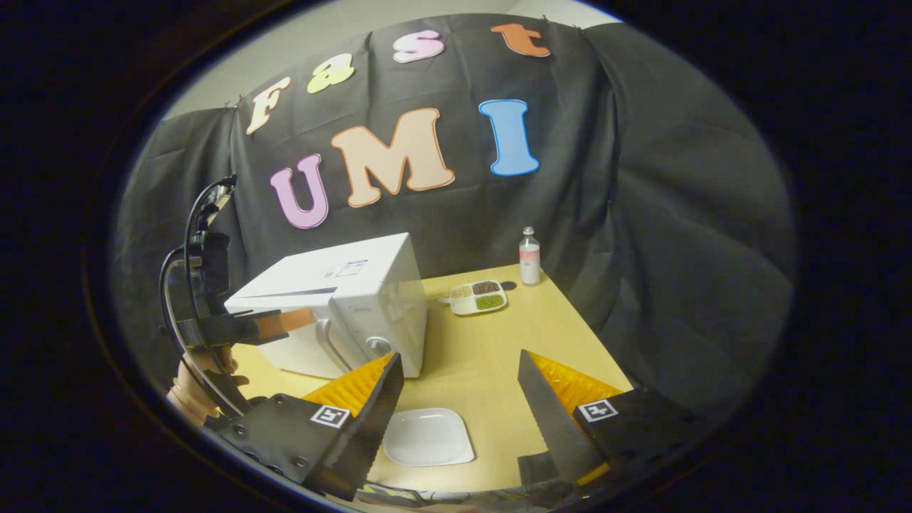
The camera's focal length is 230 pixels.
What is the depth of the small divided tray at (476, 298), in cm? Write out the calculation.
Actual size ≈ 16.3 cm
Edge pixels: (447, 302), (503, 293)
Size in pixels = √((503 − 447)² + (302 − 293)²) = 57 px
Depth = focal length × actual size / size in pixels = 230 × 16.3 / 57 = 65.8 cm
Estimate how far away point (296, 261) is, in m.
0.506
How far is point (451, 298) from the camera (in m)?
0.658
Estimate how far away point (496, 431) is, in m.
0.262
